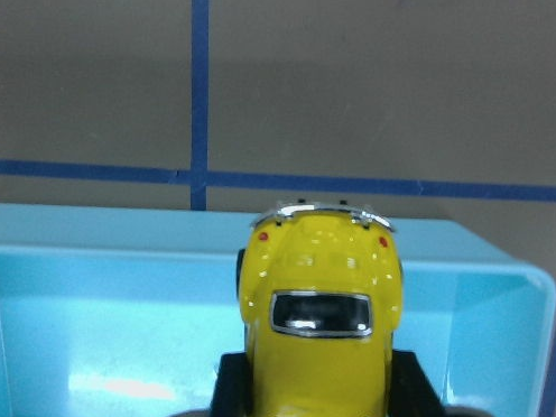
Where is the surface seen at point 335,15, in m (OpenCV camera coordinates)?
(0.033, -0.112, 0.296)

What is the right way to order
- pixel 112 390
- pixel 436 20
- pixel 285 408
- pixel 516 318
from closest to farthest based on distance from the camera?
pixel 285 408, pixel 516 318, pixel 436 20, pixel 112 390

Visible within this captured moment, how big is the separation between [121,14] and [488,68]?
0.22 metres

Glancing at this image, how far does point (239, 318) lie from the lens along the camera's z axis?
34.4 centimetres

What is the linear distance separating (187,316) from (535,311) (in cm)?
20.9

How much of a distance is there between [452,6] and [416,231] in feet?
0.43

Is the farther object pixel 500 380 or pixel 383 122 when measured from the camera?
pixel 383 122

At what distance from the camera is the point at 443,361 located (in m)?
0.34

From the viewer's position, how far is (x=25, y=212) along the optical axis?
12.23 inches

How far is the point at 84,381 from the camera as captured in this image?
1.190 ft

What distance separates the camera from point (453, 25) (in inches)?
11.58

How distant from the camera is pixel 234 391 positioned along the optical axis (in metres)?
0.14

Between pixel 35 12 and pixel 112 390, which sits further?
pixel 112 390

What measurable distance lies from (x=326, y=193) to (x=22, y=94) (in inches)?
7.76

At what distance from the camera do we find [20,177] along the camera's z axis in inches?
13.06

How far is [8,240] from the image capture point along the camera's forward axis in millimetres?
246

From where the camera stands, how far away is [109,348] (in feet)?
1.17

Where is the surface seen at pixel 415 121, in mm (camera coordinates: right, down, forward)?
(83, -52, 310)

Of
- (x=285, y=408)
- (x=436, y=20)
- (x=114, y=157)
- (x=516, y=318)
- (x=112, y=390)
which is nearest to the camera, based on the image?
(x=285, y=408)

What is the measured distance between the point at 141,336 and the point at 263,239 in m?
0.24

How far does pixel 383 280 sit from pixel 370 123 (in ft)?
0.61

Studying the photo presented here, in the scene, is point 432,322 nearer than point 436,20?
No

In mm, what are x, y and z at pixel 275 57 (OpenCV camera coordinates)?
(-2, -89, 304)
